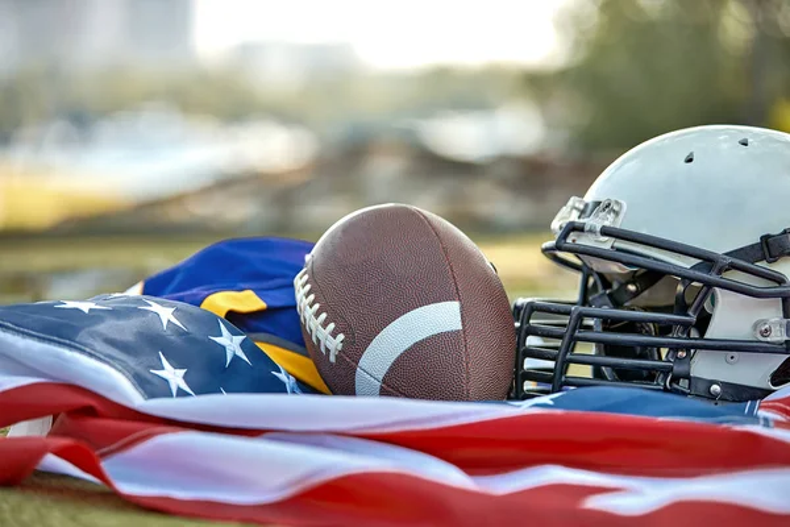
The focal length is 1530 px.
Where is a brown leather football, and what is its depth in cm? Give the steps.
Location: (406, 310)
Opposite edges: (308, 257), (511, 370)
Apparent span = √((511 − 308)² + (370 − 257)²) = 232 px
Physical span ≈ 20.4 cm
Distance = focal length × physical span ÷ apparent span = 1530 × 20.4 ÷ 232 = 134.5 cm
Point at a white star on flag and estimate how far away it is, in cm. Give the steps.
Location: (82, 306)
Opposite edges: (55, 306), (111, 307)
Apparent span = √((111 − 55)² + (307 − 306)²) = 56 px
Physical span ≈ 4.8 cm
Distance = focal length × physical span ÷ apparent span = 1530 × 4.8 ÷ 56 = 131.1 cm
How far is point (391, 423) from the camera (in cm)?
122.3
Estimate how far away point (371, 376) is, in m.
1.327
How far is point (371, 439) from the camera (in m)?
1.226
